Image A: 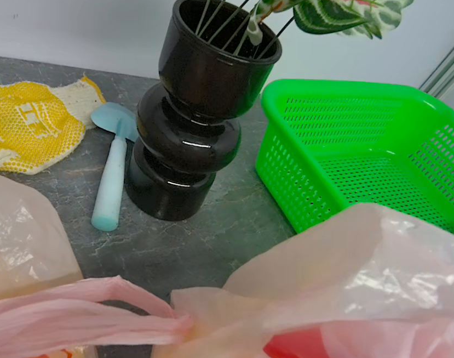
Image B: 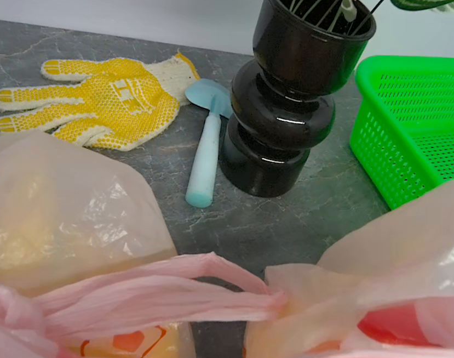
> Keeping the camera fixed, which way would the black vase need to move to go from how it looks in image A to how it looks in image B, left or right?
right
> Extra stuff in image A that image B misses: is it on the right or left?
right
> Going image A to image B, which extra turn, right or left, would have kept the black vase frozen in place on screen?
right
